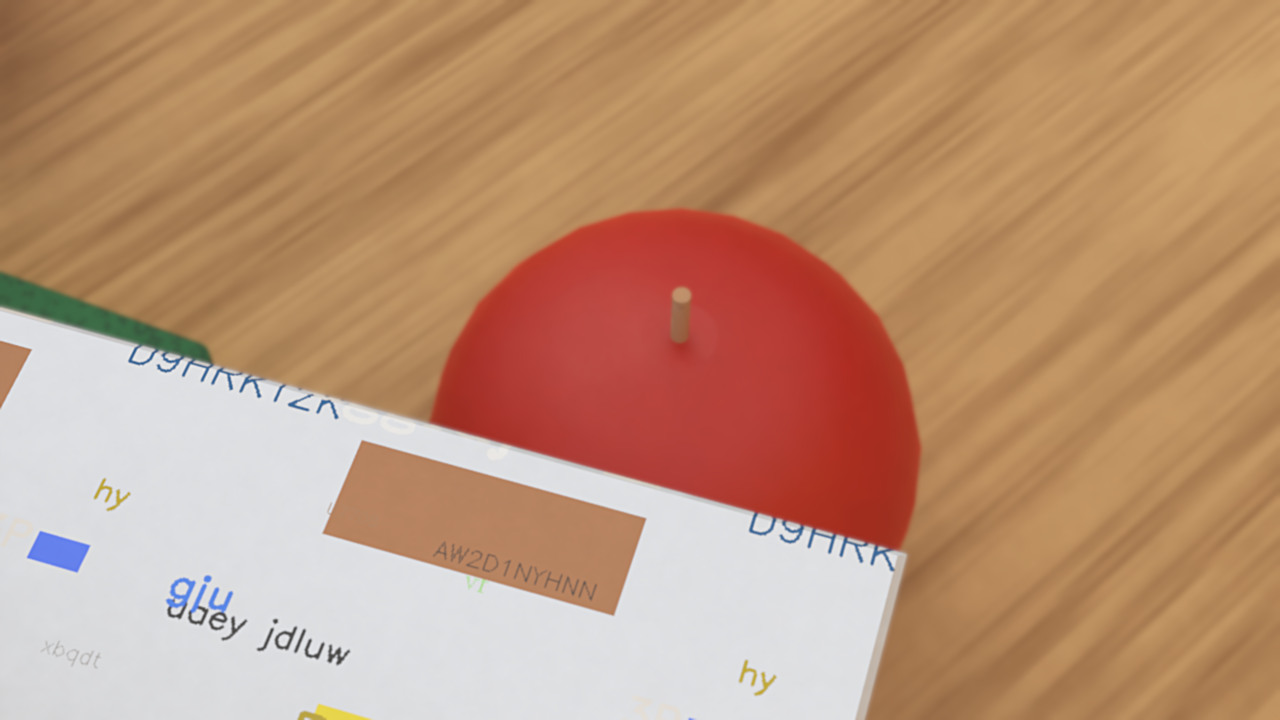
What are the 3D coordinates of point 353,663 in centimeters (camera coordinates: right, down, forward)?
(-2.4, 2.5, 17.1)

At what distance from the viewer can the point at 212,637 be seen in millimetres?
172

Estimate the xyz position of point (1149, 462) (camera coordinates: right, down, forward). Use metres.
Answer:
(0.087, 0.017, 0.348)

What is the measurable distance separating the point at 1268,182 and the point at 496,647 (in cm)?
25.0

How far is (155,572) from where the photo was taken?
0.175m

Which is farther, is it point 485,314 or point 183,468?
point 485,314

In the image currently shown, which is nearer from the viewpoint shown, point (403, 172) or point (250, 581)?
point (250, 581)

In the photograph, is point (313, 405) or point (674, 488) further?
point (674, 488)

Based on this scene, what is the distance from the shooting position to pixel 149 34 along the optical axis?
1.292 feet

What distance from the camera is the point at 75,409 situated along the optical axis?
183 mm

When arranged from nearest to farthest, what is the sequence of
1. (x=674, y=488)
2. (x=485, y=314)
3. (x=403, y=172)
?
(x=674, y=488) < (x=485, y=314) < (x=403, y=172)

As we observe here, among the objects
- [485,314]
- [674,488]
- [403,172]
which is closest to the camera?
[674,488]

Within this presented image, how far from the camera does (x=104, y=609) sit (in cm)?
17.3

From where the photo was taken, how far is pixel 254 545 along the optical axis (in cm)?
17.6

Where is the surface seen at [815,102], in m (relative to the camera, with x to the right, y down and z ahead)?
(0.033, -0.049, 0.387)

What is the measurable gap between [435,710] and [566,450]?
10.9 cm

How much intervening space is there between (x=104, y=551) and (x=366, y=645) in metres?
0.025

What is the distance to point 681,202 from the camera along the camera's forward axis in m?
0.375

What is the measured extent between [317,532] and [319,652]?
11 millimetres

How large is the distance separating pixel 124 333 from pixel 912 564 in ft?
0.438

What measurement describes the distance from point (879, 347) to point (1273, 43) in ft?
0.483

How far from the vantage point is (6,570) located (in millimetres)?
175

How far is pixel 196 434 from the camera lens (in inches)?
7.17
